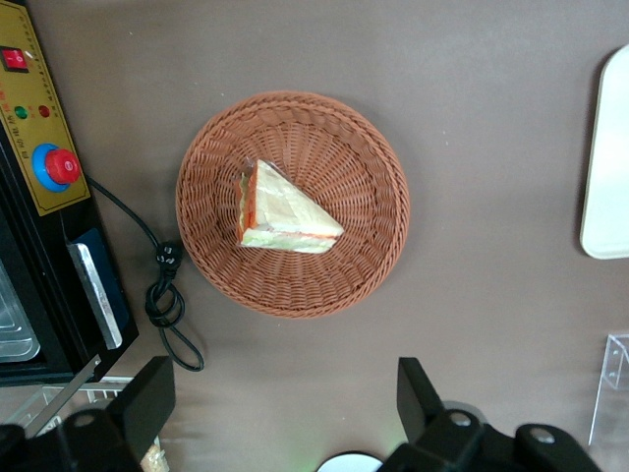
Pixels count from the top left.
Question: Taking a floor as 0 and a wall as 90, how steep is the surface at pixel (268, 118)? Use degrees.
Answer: 59

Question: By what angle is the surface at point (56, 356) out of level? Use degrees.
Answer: 2

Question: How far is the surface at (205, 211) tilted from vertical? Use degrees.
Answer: 29

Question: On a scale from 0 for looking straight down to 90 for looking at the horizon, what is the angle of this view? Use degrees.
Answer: 20

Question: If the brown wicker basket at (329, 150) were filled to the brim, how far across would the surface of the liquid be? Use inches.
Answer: 10.8

